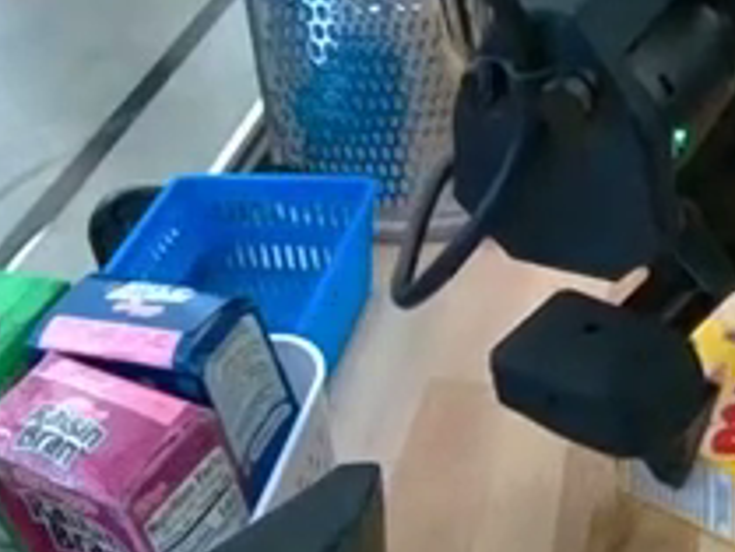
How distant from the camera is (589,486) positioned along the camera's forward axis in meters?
0.46

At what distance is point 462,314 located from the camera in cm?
56.0

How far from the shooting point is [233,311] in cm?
39.1

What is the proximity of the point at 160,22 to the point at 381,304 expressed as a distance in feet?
8.33

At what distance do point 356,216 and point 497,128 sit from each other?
0.901ft

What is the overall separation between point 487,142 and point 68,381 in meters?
0.17

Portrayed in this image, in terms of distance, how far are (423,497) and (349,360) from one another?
9.9 cm

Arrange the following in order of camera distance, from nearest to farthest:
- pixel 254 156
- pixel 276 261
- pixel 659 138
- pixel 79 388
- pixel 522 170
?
pixel 659 138 → pixel 522 170 → pixel 79 388 → pixel 276 261 → pixel 254 156

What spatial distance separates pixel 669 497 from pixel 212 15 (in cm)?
265.9

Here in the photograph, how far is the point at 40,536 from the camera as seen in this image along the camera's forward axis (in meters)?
0.37

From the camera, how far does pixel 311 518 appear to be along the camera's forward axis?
0.307 feet

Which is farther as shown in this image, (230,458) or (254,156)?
(254,156)

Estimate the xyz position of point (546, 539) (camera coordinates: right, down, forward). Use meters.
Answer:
(0.072, 0.104, 0.443)

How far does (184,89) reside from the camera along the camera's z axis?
8.753 ft

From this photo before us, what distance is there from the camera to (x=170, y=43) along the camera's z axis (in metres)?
2.86

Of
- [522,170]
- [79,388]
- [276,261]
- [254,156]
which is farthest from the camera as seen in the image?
[254,156]

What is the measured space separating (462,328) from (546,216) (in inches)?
10.52

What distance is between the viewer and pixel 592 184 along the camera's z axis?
0.28m

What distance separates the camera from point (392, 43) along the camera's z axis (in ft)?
1.88

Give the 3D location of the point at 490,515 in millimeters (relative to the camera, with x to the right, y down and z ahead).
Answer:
(51, 97, 459)

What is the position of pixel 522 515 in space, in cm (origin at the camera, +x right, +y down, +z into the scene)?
(6.3, 9.7, 45.5)

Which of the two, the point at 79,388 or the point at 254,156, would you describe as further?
the point at 254,156
